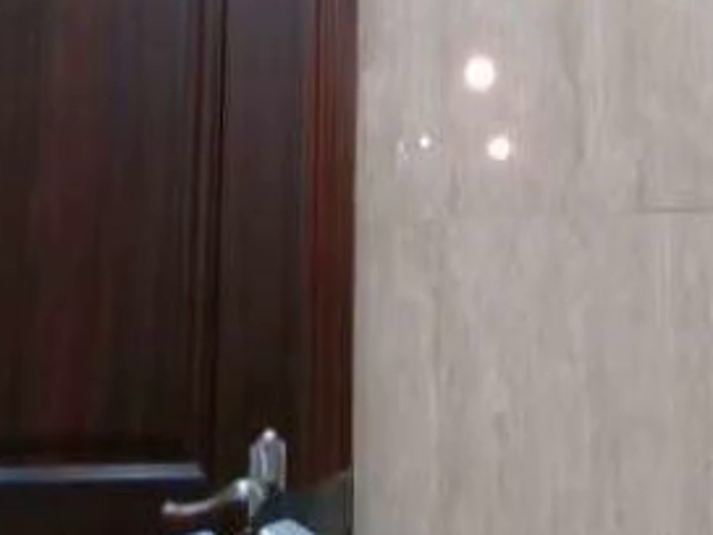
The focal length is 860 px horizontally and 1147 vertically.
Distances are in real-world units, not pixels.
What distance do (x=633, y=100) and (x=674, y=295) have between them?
0.158m

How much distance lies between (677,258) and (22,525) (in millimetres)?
759

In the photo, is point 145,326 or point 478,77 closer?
point 478,77

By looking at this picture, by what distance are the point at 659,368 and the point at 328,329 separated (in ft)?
1.093

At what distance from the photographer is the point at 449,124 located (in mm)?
886

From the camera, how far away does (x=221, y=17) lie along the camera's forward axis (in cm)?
105.2

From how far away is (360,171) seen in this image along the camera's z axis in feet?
2.958

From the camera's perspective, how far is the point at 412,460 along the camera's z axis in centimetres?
86.5

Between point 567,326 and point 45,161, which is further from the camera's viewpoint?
point 45,161

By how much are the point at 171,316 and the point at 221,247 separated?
81 millimetres

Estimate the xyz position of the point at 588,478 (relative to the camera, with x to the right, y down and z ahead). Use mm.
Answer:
(232, 157, 828)

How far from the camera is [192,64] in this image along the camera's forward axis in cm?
105.4

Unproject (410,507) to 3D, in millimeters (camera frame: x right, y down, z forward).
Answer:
(57, 177, 862)

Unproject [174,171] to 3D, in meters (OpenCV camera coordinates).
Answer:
(-0.205, -0.087, 1.048)

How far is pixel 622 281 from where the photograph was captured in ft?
2.746

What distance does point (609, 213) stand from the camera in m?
0.845

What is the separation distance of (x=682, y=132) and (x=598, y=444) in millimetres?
256

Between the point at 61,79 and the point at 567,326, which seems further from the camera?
the point at 61,79

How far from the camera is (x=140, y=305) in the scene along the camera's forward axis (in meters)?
1.043

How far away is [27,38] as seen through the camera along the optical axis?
3.598ft

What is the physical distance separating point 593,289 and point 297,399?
311 millimetres
